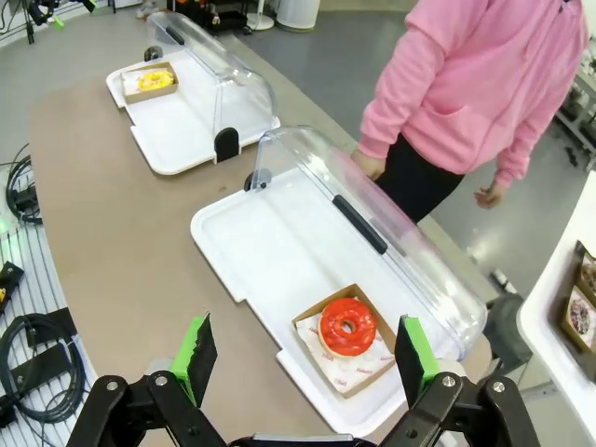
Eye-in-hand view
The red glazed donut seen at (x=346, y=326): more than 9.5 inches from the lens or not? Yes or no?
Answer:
Yes.
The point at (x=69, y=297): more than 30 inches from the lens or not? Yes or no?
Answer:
No.
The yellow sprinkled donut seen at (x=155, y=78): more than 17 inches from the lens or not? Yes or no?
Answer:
Yes.
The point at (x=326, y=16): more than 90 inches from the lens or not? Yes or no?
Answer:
Yes.
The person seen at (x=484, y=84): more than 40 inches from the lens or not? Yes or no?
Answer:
No.
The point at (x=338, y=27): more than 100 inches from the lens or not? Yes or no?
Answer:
Yes.
